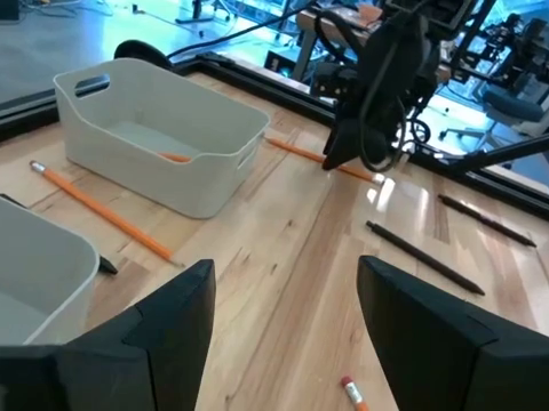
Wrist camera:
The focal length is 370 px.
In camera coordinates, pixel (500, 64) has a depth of 1.842 m.
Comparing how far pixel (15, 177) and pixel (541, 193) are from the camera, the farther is pixel (541, 193).
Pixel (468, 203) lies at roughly 0.598 m from the camera.
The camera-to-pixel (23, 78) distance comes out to 2.168 m.
